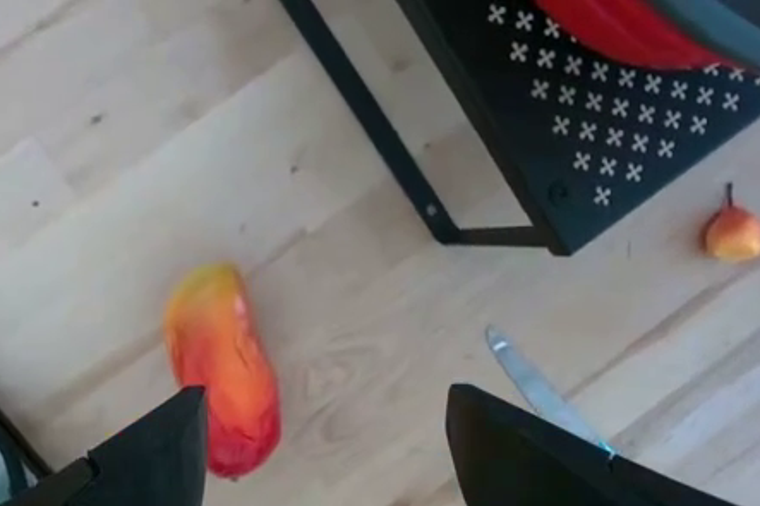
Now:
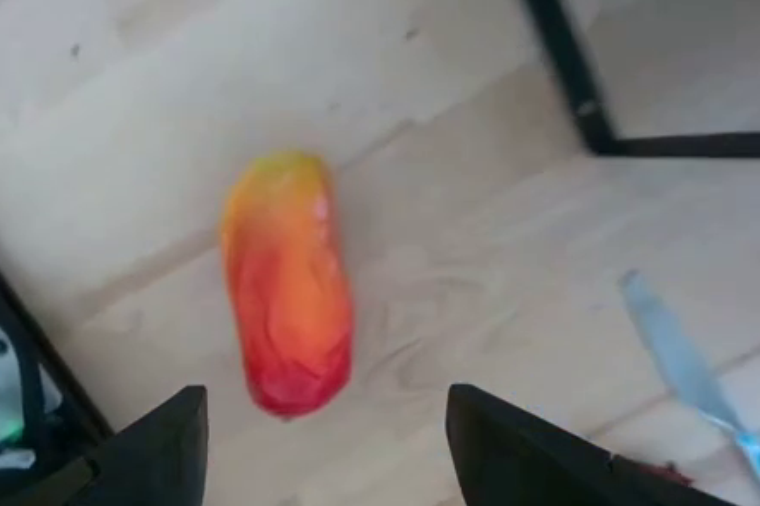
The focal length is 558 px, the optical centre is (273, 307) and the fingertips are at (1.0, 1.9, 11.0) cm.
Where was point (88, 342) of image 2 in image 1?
[59, 435]
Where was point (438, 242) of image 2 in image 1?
[337, 321]
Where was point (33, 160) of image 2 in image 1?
[5, 291]
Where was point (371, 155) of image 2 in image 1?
[274, 261]
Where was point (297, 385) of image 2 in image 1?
[238, 448]
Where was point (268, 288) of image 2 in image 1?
[207, 371]
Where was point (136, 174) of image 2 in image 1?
[90, 294]
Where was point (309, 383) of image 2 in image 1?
[247, 445]
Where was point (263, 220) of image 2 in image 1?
[196, 319]
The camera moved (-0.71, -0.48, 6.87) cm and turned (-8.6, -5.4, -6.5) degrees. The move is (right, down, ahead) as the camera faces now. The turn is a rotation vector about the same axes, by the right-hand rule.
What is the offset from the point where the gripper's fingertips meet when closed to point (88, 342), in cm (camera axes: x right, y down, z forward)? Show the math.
Match in image 1: (59, 435)
Lens distortion: small
Corrected for the turn = (59, 435) rotated by (8.6, 5.4, 6.5) degrees = (113, 326)
Shift in x = 113 − 88 = 25 px
Pixels from centre = 113 − 273 = -160 px
Depth = (focal length × move right − pixels from centre × move ahead) ÷ shift = (558 × (-0.71) − (-160) × 6.87) ÷ 25 = (-396.18 − (-1099.2)) ÷ 25 = 703.02 ÷ 25 = 28.1 cm
Right of the camera = (x − centre x) × depth ÷ focal length = (88 − 273) × 28.1 ÷ 558 = -9.3 cm
Down from the camera = (y − centre y) × depth ÷ focal length = (342 − 307) × 28.1 ÷ 558 = 1.8 cm
Offset = (right, down, depth) − fingertips = (-9.3, 1.8, 28.1) − (1.0, 1.9, 11.0) = (-10.3, -0.1, 17.1) cm
If I closed now, would that point be between the fingertips? no
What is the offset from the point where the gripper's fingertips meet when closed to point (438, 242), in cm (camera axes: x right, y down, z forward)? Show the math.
Match in image 1: (337, 321)
Lens distortion: small
Corrected for the turn = (337, 321) rotated by (8.6, 5.4, 6.5) degrees = (394, 247)
Shift in x = 394 − 438 = -44 px
Pixels from centre = 394 − 273 = 121 px
Depth = (focal length × move right − pixels from centre × move ahead) ÷ shift = (558 × (-0.71) − 121 × 6.87) ÷ (-44) = (-396.18 − 831.27) ÷ (-44) = -1227.45 ÷ (-44) = 27.9 cm
Right of the camera = (x − centre x) × depth ÷ focal length = (438 − 273) × 27.9 ÷ 558 = 8.2 cm
Down from the camera = (y − centre y) × depth ÷ focal length = (242 − 307) × 27.9 ÷ 558 = -3.2 cm
Offset = (right, down, depth) − fingertips = (8.2, -3.2, 27.9) − (1.0, 1.9, 11.0) = (7.2, -5.1, 16.9) cm
If I closed now, would that point be between the fingertips? no
